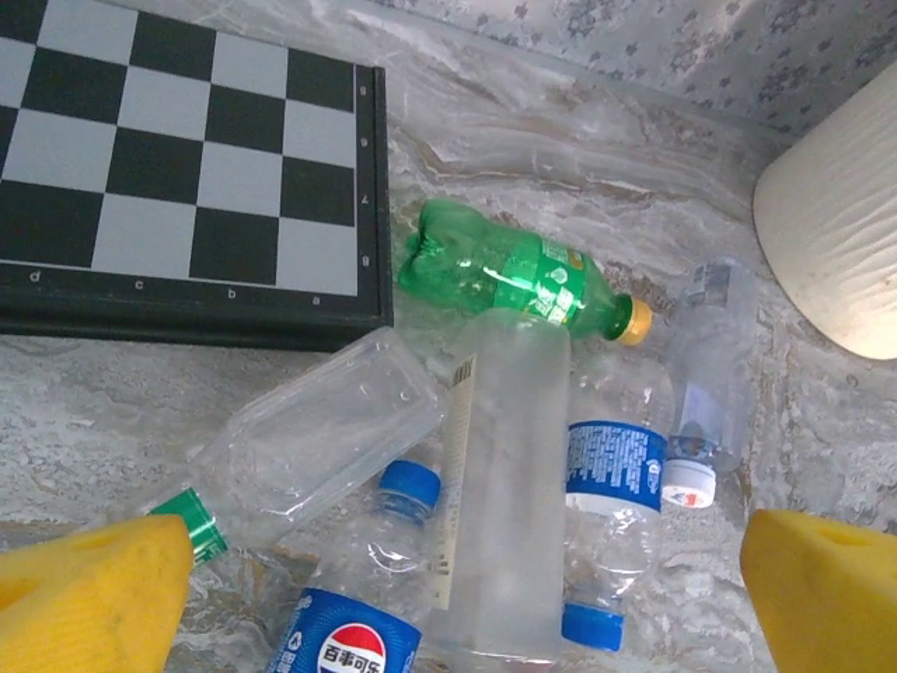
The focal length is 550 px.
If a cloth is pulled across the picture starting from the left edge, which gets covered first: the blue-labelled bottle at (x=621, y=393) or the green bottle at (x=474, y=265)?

The green bottle.

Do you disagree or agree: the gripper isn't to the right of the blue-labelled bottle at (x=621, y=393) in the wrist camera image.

Agree.

